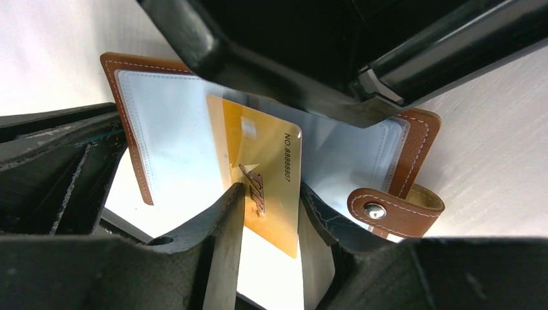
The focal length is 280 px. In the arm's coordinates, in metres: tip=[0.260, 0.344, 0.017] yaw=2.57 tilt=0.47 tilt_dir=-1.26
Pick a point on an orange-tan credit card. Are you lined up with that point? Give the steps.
Orange-tan credit card: pixel (257, 139)
Where the gripper would land: (269, 187)
Offset right in the picture ≈ -0.004 m
Offset up in the picture ≈ 0.033 m
Picture right, in the arm's axes = (cos(yaw), sin(yaw)) = (cos(2.57), sin(2.57)) = (-0.841, 0.541)
Picture up, in the arm's axes = (-sin(yaw), cos(yaw)) = (-0.541, -0.841)
Move = offset right × picture right + offset up × picture up = -0.004 × (-0.841, 0.541) + 0.033 × (-0.541, -0.841) = (-0.014, -0.030) m
New position = tip + move = (0.260, 0.344) + (-0.014, -0.030) = (0.246, 0.314) m
Distance to move = √((-0.014)² + (-0.030)²) = 0.033 m
Lined up (within 0.02 m)? 0.033 ≥ 0.02, so no
